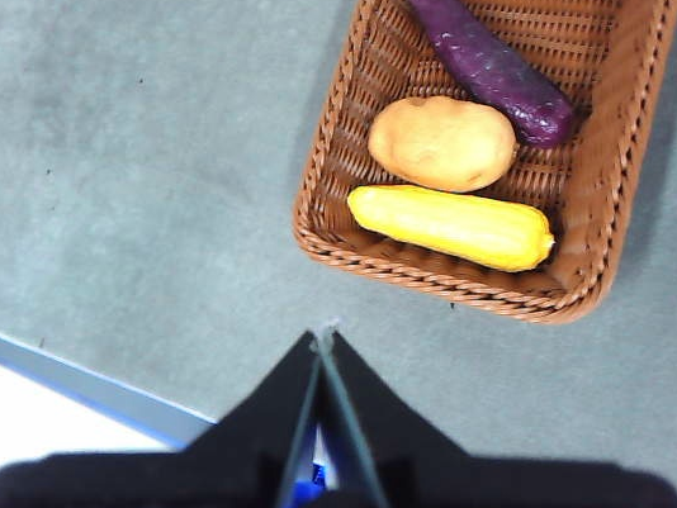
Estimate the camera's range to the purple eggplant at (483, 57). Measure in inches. 14.3 inches
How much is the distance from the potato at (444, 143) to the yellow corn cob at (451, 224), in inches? 2.0 inches
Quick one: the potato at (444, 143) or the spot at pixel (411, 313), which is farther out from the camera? The spot at pixel (411, 313)
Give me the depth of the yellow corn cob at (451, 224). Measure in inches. 13.9 inches
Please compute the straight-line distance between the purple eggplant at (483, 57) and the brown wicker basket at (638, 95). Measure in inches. 3.7 inches
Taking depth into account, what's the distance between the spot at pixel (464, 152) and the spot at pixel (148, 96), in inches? 12.0 inches
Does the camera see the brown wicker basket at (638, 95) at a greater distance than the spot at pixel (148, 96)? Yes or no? No
